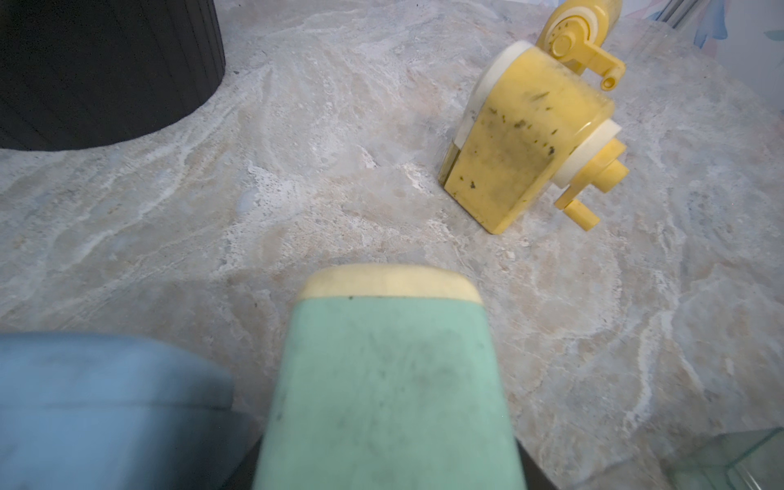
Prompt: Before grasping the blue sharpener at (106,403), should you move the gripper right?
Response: no

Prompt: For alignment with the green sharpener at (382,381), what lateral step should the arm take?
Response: 0.1 cm to the left

